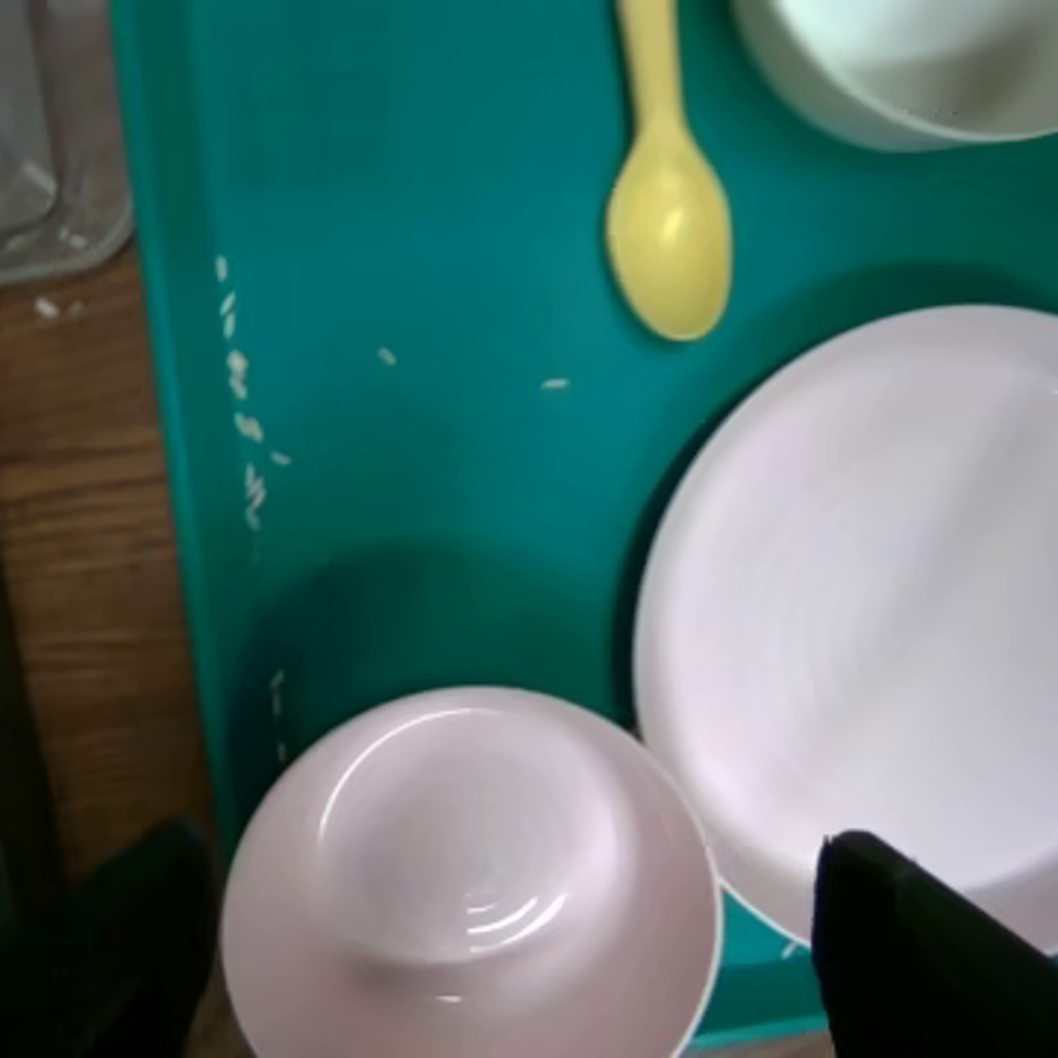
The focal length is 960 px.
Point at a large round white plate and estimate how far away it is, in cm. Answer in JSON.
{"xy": [959, 621], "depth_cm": 28.0}
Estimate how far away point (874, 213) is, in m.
0.272
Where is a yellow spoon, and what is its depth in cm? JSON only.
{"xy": [671, 224], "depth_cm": 25.5}
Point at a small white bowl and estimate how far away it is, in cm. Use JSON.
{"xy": [474, 894], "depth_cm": 26.3}
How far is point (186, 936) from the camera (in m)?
0.088
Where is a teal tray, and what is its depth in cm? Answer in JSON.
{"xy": [377, 142], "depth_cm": 25.9}
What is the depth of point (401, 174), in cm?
26.0
